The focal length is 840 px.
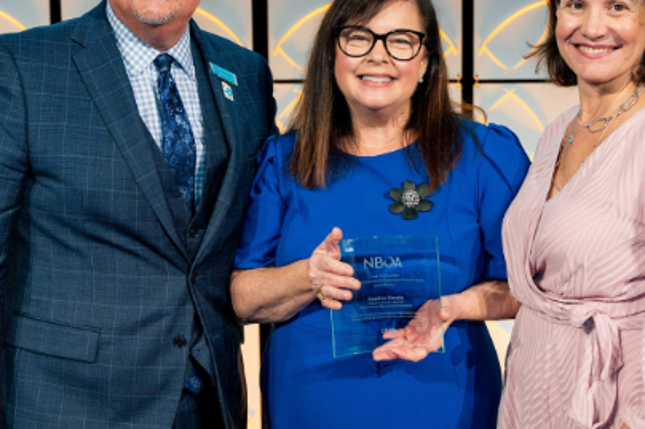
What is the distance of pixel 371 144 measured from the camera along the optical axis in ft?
6.42

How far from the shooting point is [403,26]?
1866 mm

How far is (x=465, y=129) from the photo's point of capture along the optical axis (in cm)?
197

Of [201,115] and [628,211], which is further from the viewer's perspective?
[201,115]

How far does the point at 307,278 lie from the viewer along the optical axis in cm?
182

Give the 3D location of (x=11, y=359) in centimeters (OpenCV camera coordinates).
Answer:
(-68, 32, 188)

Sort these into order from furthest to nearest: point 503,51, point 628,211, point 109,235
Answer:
point 503,51
point 109,235
point 628,211

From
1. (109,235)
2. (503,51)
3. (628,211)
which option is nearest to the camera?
(628,211)

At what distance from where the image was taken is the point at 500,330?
3.95 meters

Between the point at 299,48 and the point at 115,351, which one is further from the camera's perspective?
the point at 299,48

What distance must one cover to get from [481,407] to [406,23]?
89cm

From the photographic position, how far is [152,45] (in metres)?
1.94

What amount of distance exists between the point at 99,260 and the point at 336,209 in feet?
1.72

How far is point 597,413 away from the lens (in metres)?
1.57

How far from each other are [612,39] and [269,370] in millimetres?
1074

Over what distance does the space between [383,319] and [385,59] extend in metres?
0.57

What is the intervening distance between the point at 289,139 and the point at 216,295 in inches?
16.2

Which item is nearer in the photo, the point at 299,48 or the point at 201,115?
the point at 201,115

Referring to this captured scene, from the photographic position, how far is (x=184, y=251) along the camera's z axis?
6.09 ft

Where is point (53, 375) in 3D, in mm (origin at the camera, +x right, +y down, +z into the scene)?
(-581, 350, 1855)

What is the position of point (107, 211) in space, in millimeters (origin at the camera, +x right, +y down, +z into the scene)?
(-451, -6, 1804)

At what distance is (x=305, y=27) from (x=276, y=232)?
2.06m

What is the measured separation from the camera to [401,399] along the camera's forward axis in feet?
6.11
